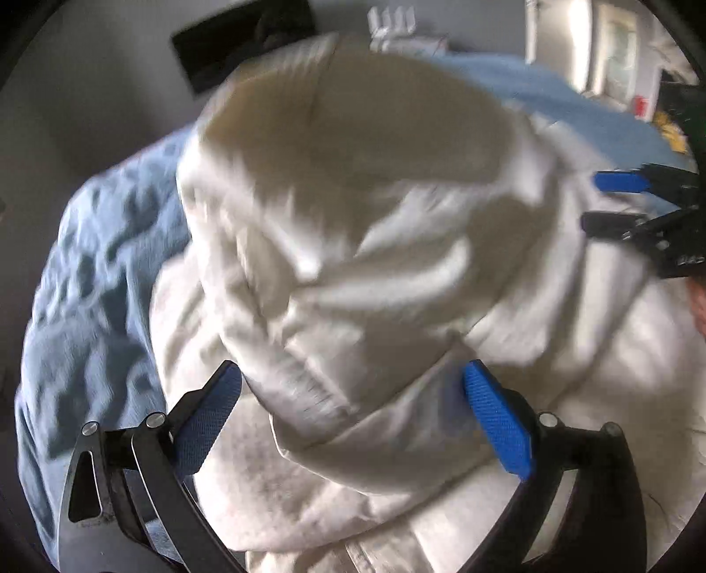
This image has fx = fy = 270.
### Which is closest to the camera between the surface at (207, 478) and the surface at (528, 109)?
surface at (207, 478)

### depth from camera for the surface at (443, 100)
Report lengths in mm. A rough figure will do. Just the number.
159

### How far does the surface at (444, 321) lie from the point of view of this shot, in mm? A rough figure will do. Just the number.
122

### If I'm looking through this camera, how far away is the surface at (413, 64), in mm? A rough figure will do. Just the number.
151

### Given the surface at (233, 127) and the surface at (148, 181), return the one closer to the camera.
surface at (233, 127)

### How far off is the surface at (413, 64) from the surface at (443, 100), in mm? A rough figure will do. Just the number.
39

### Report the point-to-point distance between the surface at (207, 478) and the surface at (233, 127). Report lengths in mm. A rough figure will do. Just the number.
175

